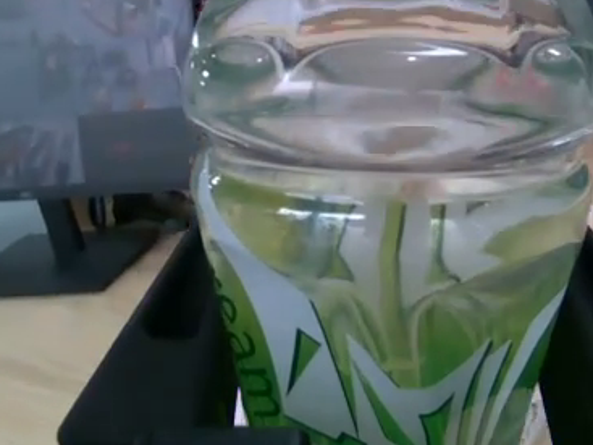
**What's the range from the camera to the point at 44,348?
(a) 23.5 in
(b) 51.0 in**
(a) 23.5 in

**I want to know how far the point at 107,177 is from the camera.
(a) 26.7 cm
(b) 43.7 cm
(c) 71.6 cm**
(c) 71.6 cm

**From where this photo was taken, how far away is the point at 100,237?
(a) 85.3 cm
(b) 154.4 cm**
(a) 85.3 cm

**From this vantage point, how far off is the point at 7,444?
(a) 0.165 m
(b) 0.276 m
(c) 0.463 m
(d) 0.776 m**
(c) 0.463 m

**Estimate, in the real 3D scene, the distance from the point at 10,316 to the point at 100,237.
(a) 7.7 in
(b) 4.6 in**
(a) 7.7 in

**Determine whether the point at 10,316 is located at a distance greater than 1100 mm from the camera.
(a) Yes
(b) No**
(b) No

